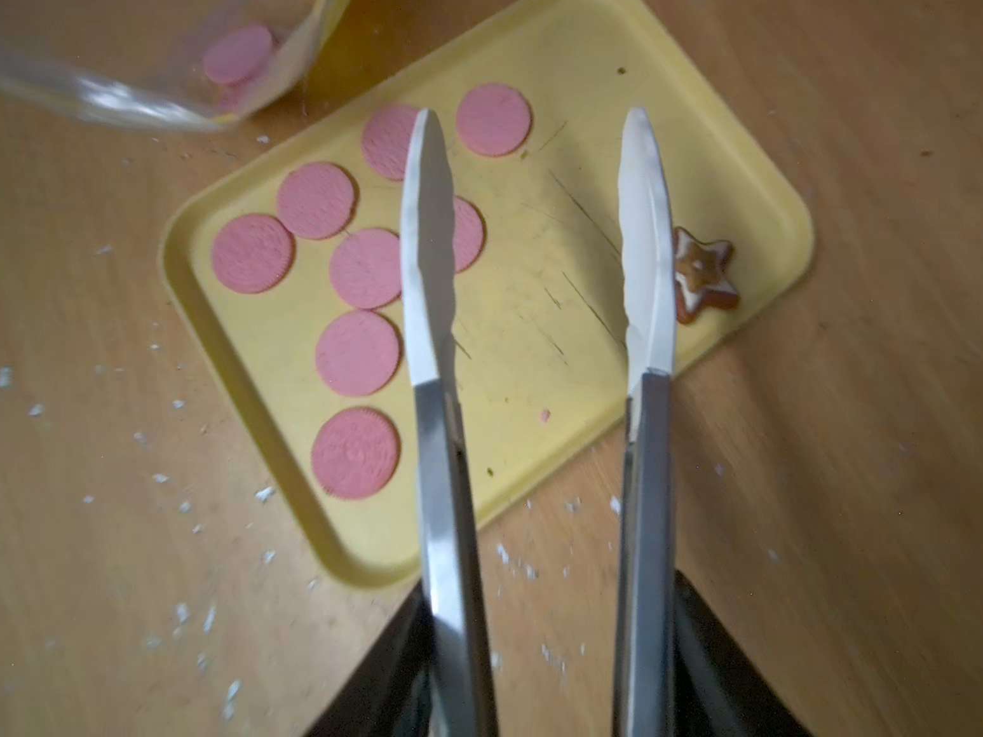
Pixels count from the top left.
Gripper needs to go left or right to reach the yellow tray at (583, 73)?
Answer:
right
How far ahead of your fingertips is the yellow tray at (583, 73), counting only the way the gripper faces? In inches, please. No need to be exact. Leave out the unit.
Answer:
10
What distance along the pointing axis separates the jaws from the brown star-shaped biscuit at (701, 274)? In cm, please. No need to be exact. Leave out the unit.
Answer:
16
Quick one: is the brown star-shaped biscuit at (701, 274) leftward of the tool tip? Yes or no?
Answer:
no
